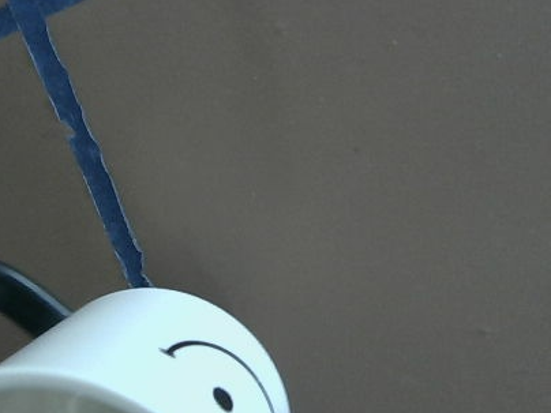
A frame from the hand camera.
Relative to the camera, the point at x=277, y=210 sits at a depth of 22.6 cm.
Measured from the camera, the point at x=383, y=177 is 22.4 cm away.
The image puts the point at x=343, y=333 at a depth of 23.2 cm.
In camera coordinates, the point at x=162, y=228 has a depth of 22.8 cm.
